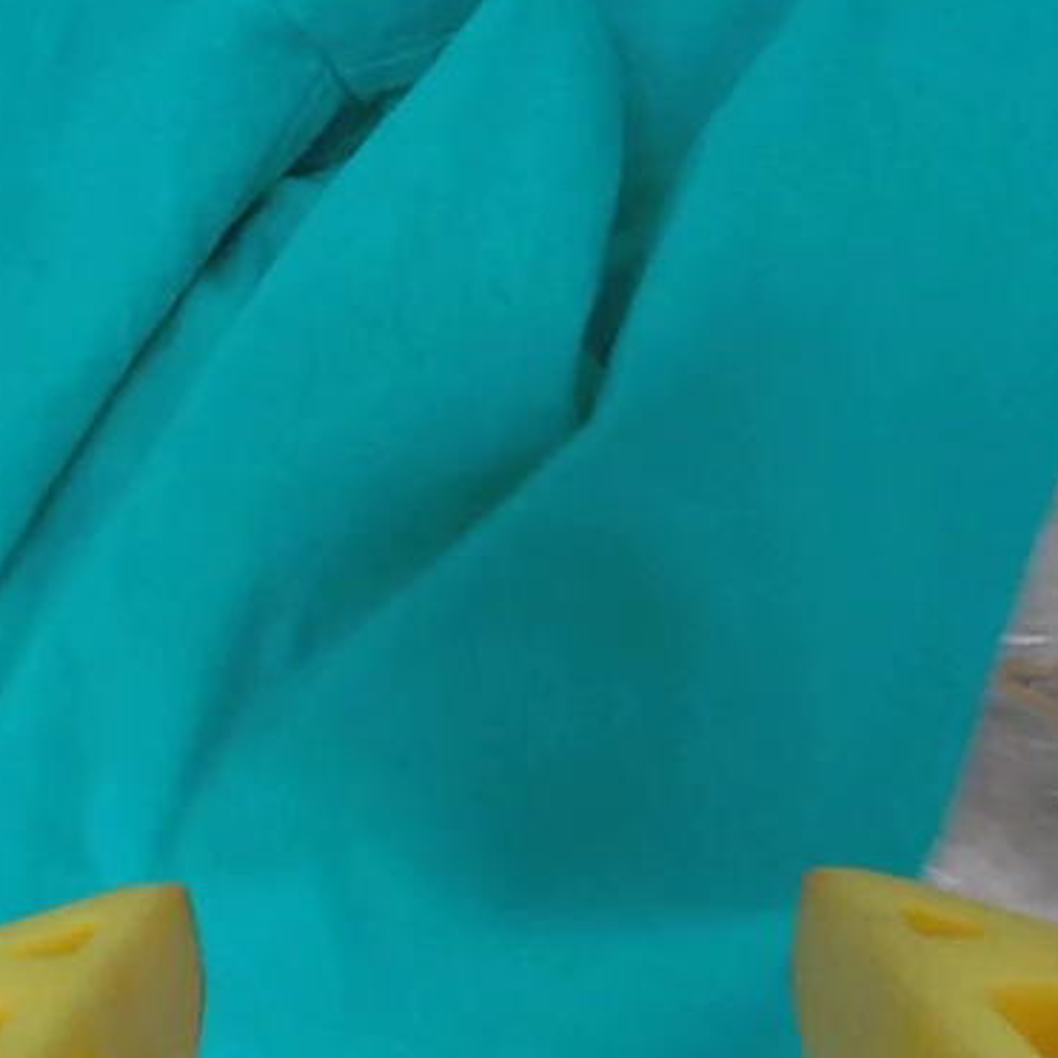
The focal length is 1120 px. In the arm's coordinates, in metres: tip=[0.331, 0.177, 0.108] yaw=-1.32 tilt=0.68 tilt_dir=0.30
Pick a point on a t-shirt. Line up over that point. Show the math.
T-shirt: at (352, 383)
Where the gripper would land: (518, 866)
Error right in the picture ≈ -0.023 m
Error up in the picture ≈ 0.072 m
Picture right, in the arm's axes = (cos(yaw), sin(yaw)) = (cos(-1.32), sin(-1.32)) = (0.248, -0.969)
Picture up, in the arm's axes = (-sin(yaw), cos(yaw)) = (0.969, 0.248)
Move = error right · picture right + error up · picture up = -0.023 · (0.248, -0.969) + 0.072 · (0.969, 0.248) = (0.064, 0.040) m
New position = tip + move = (0.331, 0.177) + (0.064, 0.040) = (0.395, 0.217) m
Distance to move = √(0.064² + 0.040²) = 0.075 m
Lined up before the move (within 0.02 m)? 0.075 ≥ 0.02, so no
